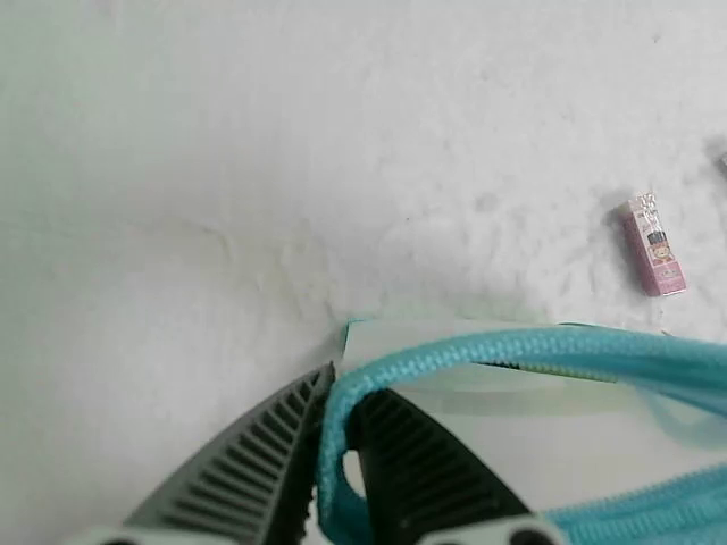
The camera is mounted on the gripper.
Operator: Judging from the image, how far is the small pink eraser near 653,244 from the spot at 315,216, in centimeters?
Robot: 19.8
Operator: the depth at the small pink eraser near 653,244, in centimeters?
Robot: 30.0
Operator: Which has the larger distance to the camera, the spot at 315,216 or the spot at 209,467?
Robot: spot at 315,216
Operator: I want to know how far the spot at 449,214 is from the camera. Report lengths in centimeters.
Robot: 30.0
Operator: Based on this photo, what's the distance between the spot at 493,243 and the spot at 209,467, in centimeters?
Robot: 23.6
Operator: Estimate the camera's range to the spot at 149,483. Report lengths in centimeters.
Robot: 28.2
